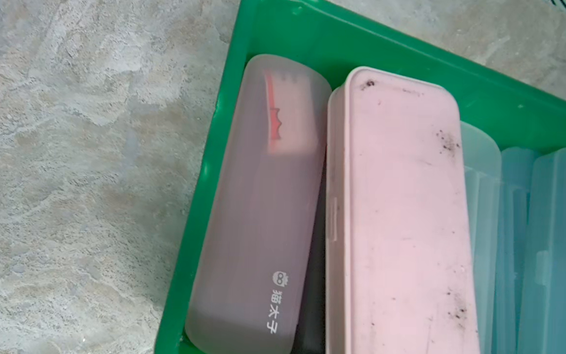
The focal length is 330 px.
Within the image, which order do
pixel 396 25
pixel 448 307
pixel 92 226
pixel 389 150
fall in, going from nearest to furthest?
pixel 92 226 < pixel 448 307 < pixel 389 150 < pixel 396 25

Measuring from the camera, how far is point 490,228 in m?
0.294

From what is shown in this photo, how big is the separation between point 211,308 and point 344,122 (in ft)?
0.491

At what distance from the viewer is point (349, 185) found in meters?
0.233

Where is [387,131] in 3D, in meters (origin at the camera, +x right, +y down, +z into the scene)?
(0.069, -0.027, 0.256)

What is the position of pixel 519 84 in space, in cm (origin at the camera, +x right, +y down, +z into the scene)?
(17.0, -6.1, 30.1)

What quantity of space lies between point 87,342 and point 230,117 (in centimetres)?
15.9

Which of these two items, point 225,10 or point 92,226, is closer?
point 92,226

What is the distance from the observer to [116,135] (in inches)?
8.94

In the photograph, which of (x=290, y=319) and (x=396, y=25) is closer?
(x=290, y=319)

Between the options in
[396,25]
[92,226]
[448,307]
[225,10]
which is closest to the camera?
[92,226]

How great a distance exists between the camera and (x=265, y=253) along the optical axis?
0.219m

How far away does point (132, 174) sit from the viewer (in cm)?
22.2

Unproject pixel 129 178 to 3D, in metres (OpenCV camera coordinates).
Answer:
(-0.110, 0.000, 0.221)

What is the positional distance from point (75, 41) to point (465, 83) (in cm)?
29.9

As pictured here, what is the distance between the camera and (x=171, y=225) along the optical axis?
22.2cm

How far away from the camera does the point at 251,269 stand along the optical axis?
0.693 ft

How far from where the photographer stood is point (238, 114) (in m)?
0.247

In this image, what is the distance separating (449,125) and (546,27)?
27.9cm

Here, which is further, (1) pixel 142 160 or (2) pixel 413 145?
(2) pixel 413 145

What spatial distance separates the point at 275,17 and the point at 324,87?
0.206ft

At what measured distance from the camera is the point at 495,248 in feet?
0.946

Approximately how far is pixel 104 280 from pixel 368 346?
0.169m
